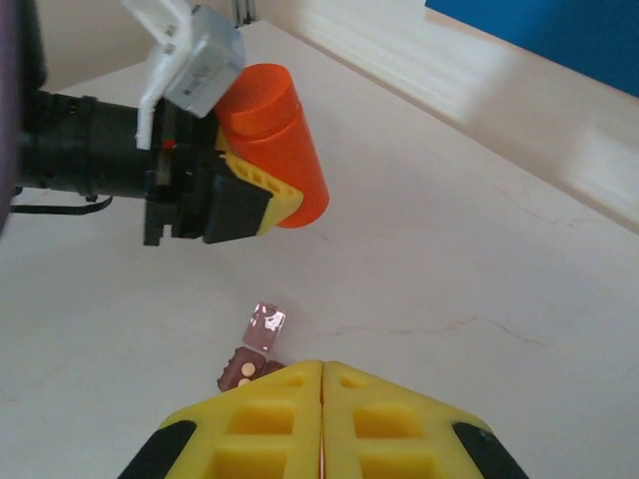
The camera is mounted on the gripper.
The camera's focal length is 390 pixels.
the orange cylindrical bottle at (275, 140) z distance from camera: 0.230 m
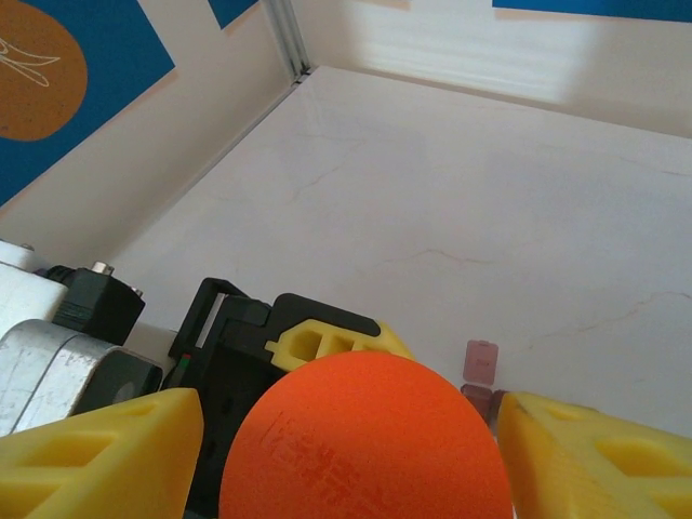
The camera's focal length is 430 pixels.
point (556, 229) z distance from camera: 0.492 m
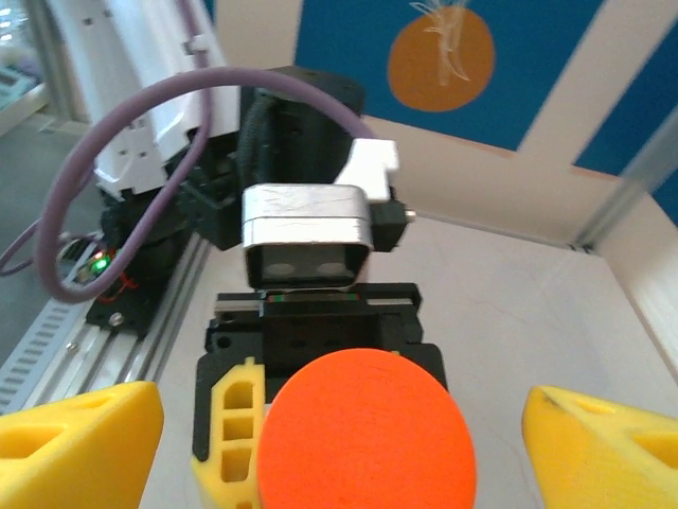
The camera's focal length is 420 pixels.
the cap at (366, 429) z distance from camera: 0.093 m
